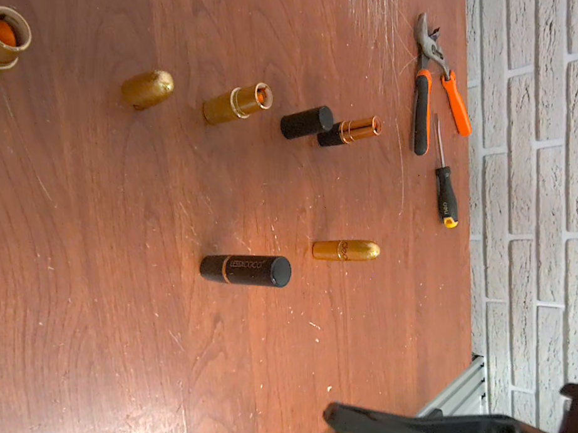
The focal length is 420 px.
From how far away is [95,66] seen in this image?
28.8 centimetres

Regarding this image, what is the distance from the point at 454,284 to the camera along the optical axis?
2.217ft

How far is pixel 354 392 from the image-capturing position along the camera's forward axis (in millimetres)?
466

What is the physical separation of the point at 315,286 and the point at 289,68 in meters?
0.197

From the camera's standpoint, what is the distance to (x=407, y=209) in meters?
0.567

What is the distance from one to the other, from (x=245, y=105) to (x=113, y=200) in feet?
0.350

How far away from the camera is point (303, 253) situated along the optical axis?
415 millimetres

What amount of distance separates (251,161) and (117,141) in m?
0.112

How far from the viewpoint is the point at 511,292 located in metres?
0.732

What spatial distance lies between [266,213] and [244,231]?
0.097ft

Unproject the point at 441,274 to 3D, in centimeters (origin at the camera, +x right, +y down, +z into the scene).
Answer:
(24.5, 8.8, 64.1)

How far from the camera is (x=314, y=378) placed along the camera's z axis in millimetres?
418

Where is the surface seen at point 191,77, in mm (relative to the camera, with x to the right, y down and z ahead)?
(-70, -94, 337)

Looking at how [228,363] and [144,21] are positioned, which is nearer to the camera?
[144,21]

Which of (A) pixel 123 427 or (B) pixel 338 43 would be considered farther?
(B) pixel 338 43

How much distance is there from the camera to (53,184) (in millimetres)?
266

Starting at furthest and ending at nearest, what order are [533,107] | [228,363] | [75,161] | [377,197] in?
[533,107]
[377,197]
[228,363]
[75,161]

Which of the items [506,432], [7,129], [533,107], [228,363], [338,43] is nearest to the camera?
[506,432]

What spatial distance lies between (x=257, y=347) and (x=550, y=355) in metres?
0.602

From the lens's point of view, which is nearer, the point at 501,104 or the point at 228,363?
the point at 228,363

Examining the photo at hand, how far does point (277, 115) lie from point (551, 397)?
0.685 metres

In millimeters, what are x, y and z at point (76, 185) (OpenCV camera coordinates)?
(-126, -15, 275)

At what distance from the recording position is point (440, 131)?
629 mm
